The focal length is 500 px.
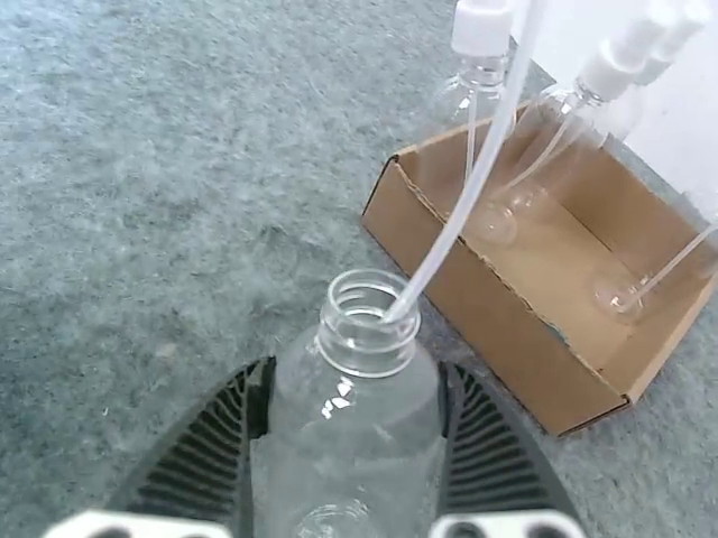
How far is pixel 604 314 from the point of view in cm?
31.4

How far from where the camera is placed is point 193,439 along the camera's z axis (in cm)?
9.3

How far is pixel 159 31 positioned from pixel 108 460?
0.248m

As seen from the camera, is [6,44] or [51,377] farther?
[6,44]

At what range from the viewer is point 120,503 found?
7.7cm

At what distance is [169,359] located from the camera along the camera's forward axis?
203mm

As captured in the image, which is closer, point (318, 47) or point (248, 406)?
point (248, 406)

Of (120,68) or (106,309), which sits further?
(120,68)

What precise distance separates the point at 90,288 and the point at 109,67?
0.139 meters

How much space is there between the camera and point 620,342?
30.2 centimetres

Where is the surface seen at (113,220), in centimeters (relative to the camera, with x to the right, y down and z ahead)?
(-11.4, -2.2, 22.7)

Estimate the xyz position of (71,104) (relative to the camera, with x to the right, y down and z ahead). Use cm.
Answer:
(-14.9, -8.3, 25.4)

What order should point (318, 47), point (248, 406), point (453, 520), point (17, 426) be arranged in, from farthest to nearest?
1. point (318, 47)
2. point (17, 426)
3. point (248, 406)
4. point (453, 520)

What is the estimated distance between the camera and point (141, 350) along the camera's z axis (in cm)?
20.1

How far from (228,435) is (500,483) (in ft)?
0.166

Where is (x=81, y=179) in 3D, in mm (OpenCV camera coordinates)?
(-132, -41, 233)

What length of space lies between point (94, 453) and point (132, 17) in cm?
25.5

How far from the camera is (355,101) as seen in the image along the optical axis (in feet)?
1.077

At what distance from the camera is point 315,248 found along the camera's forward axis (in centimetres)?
25.3

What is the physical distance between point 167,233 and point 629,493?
24.6 centimetres

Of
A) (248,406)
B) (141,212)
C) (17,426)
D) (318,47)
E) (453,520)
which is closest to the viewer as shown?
(453,520)

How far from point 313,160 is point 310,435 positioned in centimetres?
19.7

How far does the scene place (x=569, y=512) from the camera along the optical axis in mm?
80
